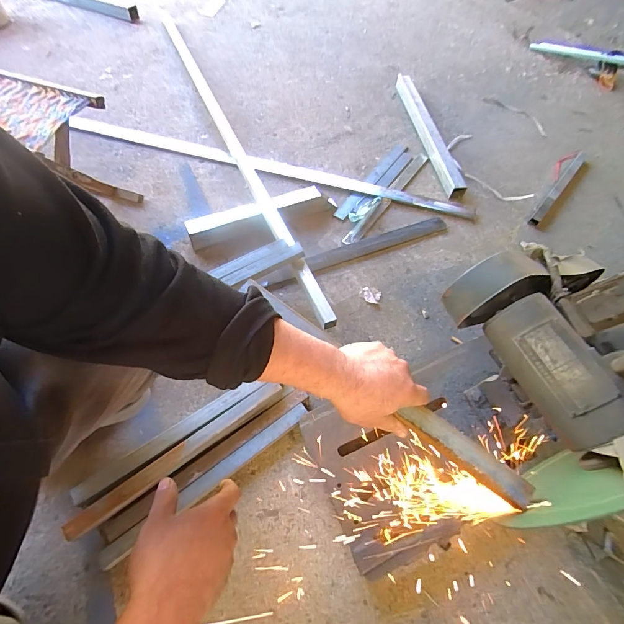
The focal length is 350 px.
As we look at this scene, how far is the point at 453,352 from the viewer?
81.8 cm

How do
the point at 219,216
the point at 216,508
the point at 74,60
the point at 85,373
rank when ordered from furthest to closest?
the point at 74,60, the point at 219,216, the point at 85,373, the point at 216,508

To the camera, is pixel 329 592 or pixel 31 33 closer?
pixel 329 592

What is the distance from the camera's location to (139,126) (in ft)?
4.060

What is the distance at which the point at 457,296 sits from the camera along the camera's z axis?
1.654ft

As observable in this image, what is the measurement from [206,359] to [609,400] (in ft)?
1.440

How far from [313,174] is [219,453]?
890mm

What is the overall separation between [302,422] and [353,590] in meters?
0.301

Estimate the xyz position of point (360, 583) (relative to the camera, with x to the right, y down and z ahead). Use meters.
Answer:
(0.086, 0.486, 0.633)

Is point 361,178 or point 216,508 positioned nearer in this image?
point 216,508

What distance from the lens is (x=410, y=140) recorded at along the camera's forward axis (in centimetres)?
132.0

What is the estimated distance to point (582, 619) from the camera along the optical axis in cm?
63.0

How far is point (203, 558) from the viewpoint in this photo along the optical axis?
31.6 centimetres

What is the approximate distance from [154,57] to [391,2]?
52.43 inches

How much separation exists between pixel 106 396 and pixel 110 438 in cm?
40.0

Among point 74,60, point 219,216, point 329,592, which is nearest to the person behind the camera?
point 329,592

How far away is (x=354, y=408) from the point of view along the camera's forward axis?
39.8 cm

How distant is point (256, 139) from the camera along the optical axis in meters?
1.264

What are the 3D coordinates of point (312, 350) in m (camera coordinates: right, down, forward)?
(0.001, 0.043, 0.389)

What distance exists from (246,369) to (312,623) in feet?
1.743

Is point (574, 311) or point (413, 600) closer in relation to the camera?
point (574, 311)

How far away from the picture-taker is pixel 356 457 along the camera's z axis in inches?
27.00

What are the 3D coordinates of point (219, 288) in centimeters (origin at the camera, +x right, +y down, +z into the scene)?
(-9.8, -2.4, 37.3)
